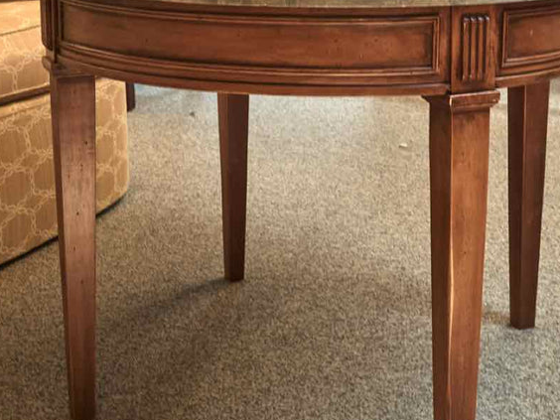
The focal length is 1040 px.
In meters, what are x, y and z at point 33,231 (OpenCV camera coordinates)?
(-0.60, 0.05, 2.57)

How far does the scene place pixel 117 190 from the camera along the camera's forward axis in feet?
9.56

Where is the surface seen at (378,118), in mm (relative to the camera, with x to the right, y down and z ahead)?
(368, -340, 3881)

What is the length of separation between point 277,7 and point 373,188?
1.76 metres

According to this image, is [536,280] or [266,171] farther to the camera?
[266,171]

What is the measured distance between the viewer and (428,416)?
1.79 metres

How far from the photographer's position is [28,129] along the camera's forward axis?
2527 millimetres

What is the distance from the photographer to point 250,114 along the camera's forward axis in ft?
12.9

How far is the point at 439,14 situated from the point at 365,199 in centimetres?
164

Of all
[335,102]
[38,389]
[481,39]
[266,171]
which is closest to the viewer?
[481,39]

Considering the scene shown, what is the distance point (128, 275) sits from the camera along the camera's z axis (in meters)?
2.44

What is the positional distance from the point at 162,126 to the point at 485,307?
182 cm

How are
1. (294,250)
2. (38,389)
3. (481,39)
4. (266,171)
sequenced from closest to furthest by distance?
(481,39)
(38,389)
(294,250)
(266,171)

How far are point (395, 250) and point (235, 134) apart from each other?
558 mm

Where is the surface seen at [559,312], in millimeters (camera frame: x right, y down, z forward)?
(591, 216, 2188)

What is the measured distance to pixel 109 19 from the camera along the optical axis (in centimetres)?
143

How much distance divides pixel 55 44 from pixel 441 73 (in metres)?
0.58

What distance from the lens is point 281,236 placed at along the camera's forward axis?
105 inches

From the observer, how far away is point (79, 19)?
1.48m

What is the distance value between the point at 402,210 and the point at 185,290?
76 cm

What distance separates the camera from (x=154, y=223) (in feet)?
9.08

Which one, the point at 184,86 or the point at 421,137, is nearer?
the point at 184,86

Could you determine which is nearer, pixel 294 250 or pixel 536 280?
pixel 536 280
